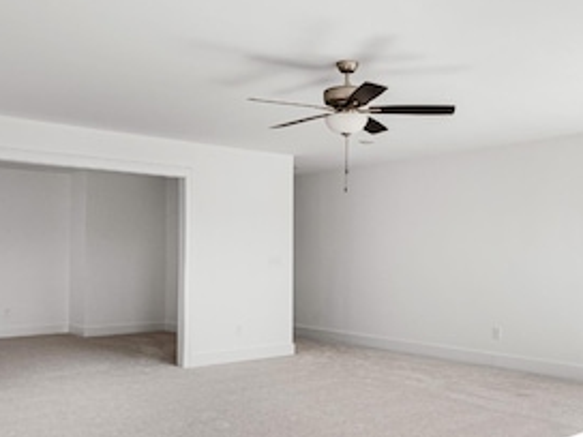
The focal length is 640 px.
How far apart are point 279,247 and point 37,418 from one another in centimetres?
395

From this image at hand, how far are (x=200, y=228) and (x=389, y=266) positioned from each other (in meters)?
2.71

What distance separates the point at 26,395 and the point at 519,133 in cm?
535

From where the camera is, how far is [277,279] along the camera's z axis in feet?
25.8

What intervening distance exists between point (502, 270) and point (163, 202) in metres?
5.48

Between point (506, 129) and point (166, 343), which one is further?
point (166, 343)

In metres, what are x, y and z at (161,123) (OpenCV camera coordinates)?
(-1.22, -0.86, 6.15)

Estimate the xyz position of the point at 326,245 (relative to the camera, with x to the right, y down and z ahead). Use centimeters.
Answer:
(52, 43, 946)

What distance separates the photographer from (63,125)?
6.24 meters

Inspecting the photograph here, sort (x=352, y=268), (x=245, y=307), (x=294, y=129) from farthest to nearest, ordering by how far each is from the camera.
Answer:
(x=352, y=268) → (x=245, y=307) → (x=294, y=129)

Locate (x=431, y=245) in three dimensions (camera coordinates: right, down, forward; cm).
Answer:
(174, 37, 800)

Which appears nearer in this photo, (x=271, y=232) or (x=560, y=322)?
(x=560, y=322)

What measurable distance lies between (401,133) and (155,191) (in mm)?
4839

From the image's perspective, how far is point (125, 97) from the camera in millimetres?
5193

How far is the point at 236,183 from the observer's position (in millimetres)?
7564

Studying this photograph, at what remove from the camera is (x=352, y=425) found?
14.8 feet

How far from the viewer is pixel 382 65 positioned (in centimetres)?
435

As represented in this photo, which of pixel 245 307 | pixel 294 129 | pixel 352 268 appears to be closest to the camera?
pixel 294 129

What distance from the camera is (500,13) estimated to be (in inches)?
139

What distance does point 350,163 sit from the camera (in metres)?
8.83

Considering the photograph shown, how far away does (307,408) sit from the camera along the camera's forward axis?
16.5 ft

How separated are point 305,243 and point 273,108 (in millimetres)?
4515

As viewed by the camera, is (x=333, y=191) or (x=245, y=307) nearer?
(x=245, y=307)
